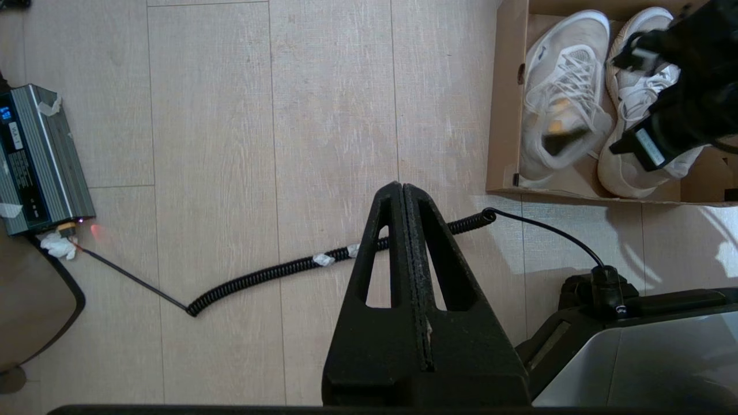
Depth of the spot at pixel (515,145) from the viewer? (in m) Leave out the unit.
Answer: 0.527
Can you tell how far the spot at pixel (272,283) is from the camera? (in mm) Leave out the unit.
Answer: 636
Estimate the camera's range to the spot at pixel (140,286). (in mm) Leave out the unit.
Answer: 638
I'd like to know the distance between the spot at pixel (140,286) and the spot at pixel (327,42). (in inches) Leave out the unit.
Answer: 20.6
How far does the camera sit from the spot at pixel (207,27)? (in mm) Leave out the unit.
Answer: 636
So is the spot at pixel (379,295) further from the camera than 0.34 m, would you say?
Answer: yes
